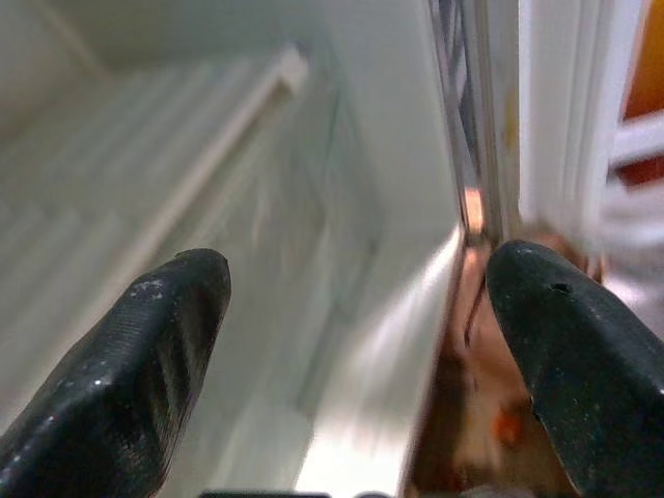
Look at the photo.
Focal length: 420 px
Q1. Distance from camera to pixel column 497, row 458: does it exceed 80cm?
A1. nope

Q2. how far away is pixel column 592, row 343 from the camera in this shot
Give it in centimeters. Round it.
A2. Relative to the camera, pixel column 592, row 343 sits at a depth of 6cm.

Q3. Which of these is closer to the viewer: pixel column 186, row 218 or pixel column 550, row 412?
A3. Between pixel column 186, row 218 and pixel column 550, row 412, the one more in the foreground is pixel column 550, row 412.

